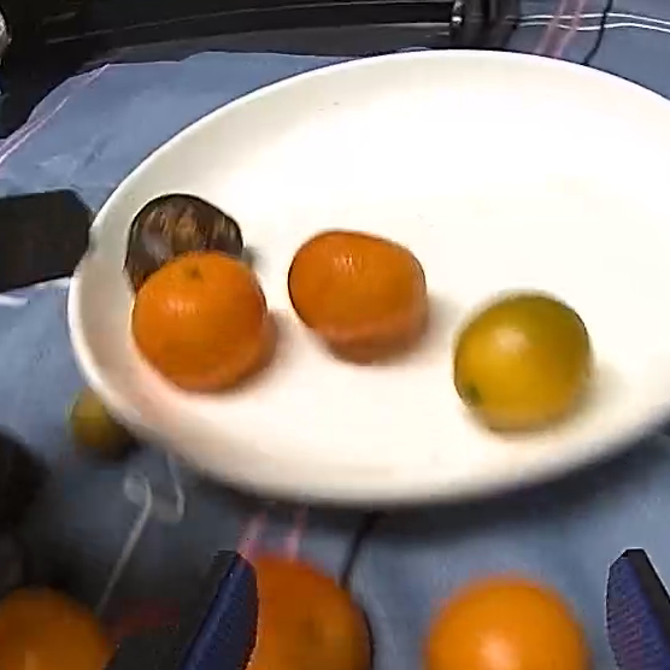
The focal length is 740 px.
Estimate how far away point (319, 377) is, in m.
0.245
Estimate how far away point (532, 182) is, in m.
0.307
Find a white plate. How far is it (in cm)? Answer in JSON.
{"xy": [552, 136], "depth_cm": 31.8}
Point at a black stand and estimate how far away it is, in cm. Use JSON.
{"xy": [250, 3], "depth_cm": 41.9}
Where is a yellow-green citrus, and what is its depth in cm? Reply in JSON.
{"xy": [522, 359], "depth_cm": 19.8}
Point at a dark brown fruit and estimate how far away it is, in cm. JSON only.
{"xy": [178, 235], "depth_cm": 26.4}
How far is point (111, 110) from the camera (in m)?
0.424
